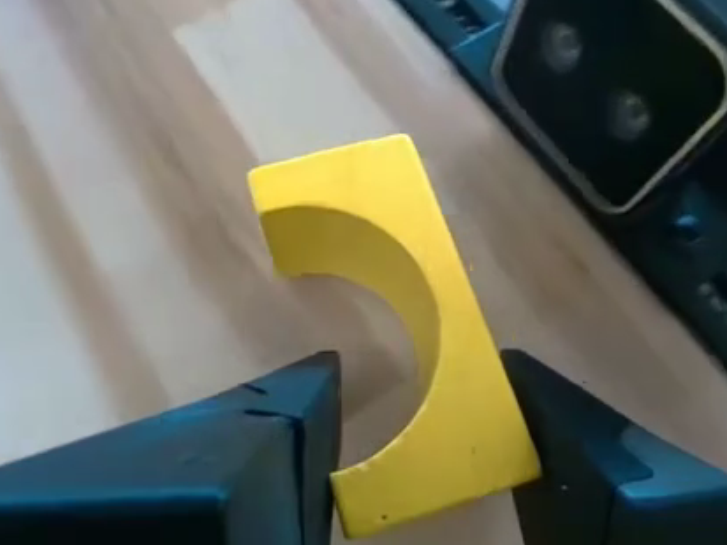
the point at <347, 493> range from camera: 78 millimetres
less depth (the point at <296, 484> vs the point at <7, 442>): the point at <296, 484>
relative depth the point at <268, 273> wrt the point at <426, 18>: -24 millimetres
